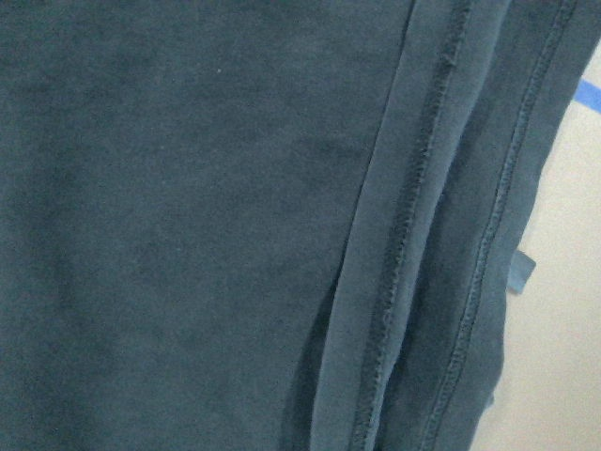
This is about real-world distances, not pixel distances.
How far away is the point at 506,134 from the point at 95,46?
0.161 m

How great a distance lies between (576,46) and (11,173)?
22.3 centimetres

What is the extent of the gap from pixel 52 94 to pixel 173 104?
41mm

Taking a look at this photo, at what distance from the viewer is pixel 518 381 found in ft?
0.640

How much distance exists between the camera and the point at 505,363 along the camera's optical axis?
0.194 meters

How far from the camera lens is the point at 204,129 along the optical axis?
0.530 feet

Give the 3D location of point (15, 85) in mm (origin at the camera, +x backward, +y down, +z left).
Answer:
(-151, -49, 100)

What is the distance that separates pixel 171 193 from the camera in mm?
161

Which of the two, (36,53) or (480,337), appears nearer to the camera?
(36,53)

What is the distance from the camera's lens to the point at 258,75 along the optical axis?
0.163 metres

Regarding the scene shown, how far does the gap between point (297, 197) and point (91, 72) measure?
86 mm

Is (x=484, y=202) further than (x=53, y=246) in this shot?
Yes

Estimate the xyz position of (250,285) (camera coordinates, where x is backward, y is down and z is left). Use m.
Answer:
(-0.166, 0.023, 0.020)

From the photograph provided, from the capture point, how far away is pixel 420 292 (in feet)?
0.576

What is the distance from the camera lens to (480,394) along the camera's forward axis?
172 mm

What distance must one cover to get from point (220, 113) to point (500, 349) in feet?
0.472

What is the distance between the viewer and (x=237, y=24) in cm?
16.1

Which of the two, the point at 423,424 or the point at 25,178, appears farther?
the point at 423,424

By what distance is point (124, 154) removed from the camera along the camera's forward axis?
0.158m

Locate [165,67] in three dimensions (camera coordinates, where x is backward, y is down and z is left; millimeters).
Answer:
(-158, -57, 50)

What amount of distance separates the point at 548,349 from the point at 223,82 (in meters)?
0.182
